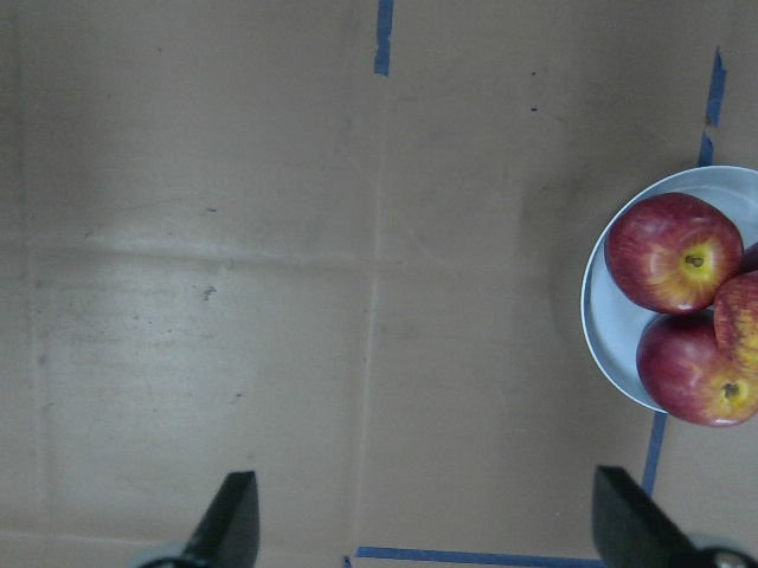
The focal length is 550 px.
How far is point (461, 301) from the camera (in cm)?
41.3
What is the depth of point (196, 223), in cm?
40.0
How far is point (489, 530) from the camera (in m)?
0.449
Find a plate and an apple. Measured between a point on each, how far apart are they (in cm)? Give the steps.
Plate: at (614, 322), depth: about 40.8 cm
Apple: at (672, 247), depth: about 33.5 cm
Difference across the image: about 5.1 cm
Depth difference = 40.8 - 33.5 = 7.3 cm
Total distance = sqrt(difference across the image^2 + depth difference^2) = sqrt(5.1^2 + 7.3^2) = 8.9 cm
